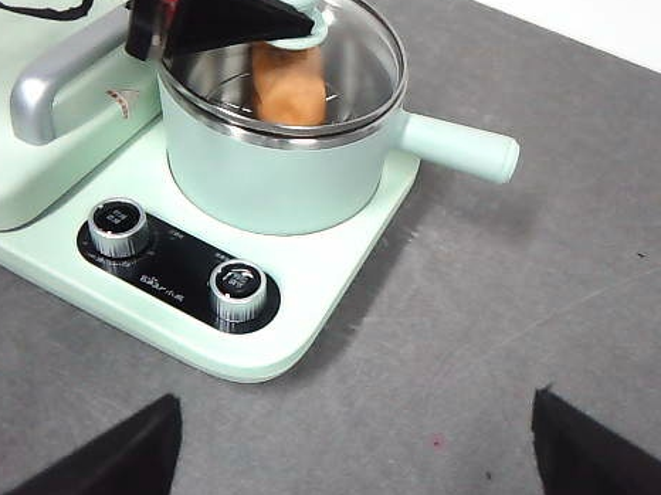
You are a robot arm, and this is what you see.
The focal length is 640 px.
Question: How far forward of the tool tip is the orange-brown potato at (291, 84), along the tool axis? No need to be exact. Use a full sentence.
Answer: Counting only the direction the gripper points, the orange-brown potato at (291, 84) is ahead of the jaw tips by 307 mm.

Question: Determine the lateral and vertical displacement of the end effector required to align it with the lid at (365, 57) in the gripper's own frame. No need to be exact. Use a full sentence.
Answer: To center the lid at (365, 57) on the tool axis, the gripper moves 7 mm right and 44 mm up.

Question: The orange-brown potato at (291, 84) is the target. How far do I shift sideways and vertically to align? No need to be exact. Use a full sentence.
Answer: Before approaching the orange-brown potato at (291, 84), the arm must first move 40 mm left and 30 mm up.

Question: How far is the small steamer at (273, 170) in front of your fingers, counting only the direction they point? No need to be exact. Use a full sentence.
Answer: Ignoring sideways offset, the small steamer at (273, 170) is ahead of the fingertips along the gripper's pointing direction by 267 mm.

